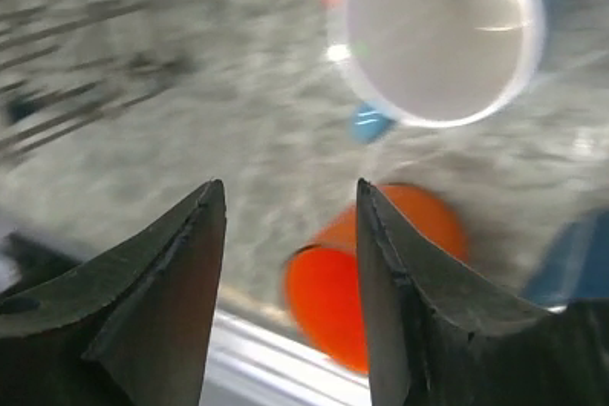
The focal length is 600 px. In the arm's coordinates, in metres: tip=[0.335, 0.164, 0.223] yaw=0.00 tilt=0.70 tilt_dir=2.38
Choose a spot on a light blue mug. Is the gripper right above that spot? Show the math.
Light blue mug: at (438, 25)
Going straight down, the gripper lands at: (511, 18)
Gap right in the image ≈ -0.023 m
Gap up in the image ≈ 0.004 m
Image right, in the arm's axes = (cos(yaw), sin(yaw)) = (cos(0.00), sin(0.00)) = (1.000, 0.000)
Image up, in the arm's axes = (-sin(yaw), cos(yaw)) = (0.000, 1.000)
Move = gap right × image right + gap up × image up = -0.023 × (1.000, 0.000) + 0.004 × (0.000, 1.000) = (-0.023, 0.004) m
Goal = tip + move = (0.335, 0.164) + (-0.023, 0.004) = (0.312, 0.168) m
Distance to move = √((-0.023)² + 0.004²) = 0.023 m
Lined up (within 0.02 m)? 0.023 ≥ 0.02, so no
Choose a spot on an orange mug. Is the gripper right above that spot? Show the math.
Orange mug: at (322, 270)
Going straight down, the gripper lands at: (511, 18)
Gap right in the image ≈ -0.080 m
Gap up in the image ≈ -0.155 m
Image right, in the arm's axes = (cos(yaw), sin(yaw)) = (cos(0.00), sin(0.00)) = (1.000, 0.000)
Image up, in the arm's axes = (-sin(yaw), cos(yaw)) = (0.000, 1.000)
Move = gap right × image right + gap up × image up = -0.080 × (1.000, 0.000) + (-0.155) × (0.000, 1.000) = (-0.080, -0.155) m
Goal = tip + move = (0.335, 0.164) + (-0.080, -0.155) = (0.255, 0.009) m
Distance to move = √((-0.080)² + (-0.155)²) = 0.174 m
Lined up (within 0.02 m)? 0.174 ≥ 0.02, so no
